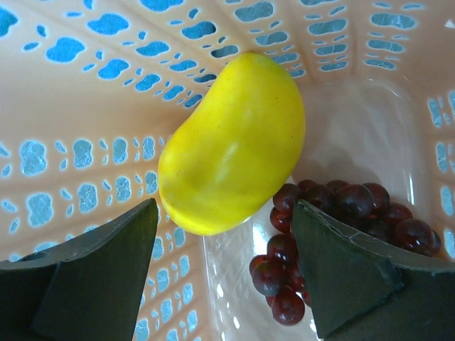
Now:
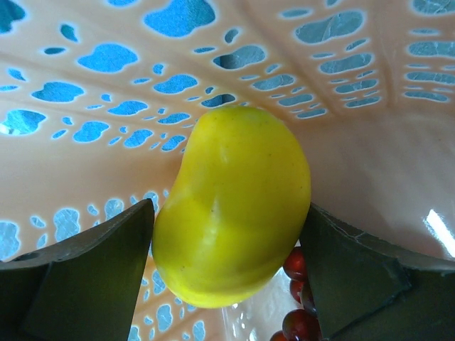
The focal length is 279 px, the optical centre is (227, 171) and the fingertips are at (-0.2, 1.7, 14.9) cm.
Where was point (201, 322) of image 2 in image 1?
[186, 257]
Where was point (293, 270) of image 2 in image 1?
[280, 202]
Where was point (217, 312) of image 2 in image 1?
[200, 248]
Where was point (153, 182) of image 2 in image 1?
[152, 129]
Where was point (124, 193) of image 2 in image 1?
[128, 134]
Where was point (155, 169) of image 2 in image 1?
[154, 116]
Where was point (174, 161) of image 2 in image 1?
[171, 111]
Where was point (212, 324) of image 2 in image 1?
[195, 259]
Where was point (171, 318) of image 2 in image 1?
[162, 249]
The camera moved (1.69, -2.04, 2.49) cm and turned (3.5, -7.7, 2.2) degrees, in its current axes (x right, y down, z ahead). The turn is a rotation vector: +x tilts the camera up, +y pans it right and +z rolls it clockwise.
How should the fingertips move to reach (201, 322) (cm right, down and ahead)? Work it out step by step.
In image 1: (186, 257)
Lens distortion: small
Without the rotation = (186, 257) rotated by (-3.5, 7.7, -2.2) degrees = (227, 276)
Disparity in y = 276 − 322 = -46 px
Pixels from centre = 276 − 171 = 105 px
Depth = (focal length × move down − pixels from centre × move ahead) ÷ disparity = (279 × (-2.04) − 105 × 2.49) ÷ (-46) = (-569.16 − 261.45) ÷ (-46) = -830.61 ÷ (-46) = 18.1 cm
Right of the camera ≈ -1.7 cm
Down from the camera ≈ 10.0 cm
Offset = (right, down, depth) − fingertips = (-1.7, 10.0, 18.1) − (-0.2, 1.7, 14.9) = (-1.5, 8.3, 3.2) cm
Between the fingers? no
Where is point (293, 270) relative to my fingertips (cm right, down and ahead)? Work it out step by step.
In image 1: (280, 202)
Lens distortion: small
Without the rotation = (280, 202) rotated by (-3.5, 7.7, -2.2) degrees = (322, 218)
Disparity in y = 218 − 270 = -52 px
Pixels from centre = 218 − 171 = 47 px
Depth = (focal length × move down − pixels from centre × move ahead) ÷ disparity = (279 × (-2.04) − 47 × 2.49) ÷ (-52) = (-569.16 − 117.03) ÷ (-52) = -686.19 ÷ (-52) = 13.2 cm
Right of the camera = (x − centre x) × depth ÷ focal length = (293 − 227) × 13.2 ÷ 279 = 3.1 cm
Down from the camera = (y − centre y) × depth ÷ focal length = (270 − 171) × 13.2 ÷ 279 = 4.7 cm
Offset = (right, down, depth) − fingertips = (3.1, 4.7, 13.2) − (-0.2, 1.7, 14.9) = (3.3, 3.0, -1.7) cm
Between the fingers? maybe
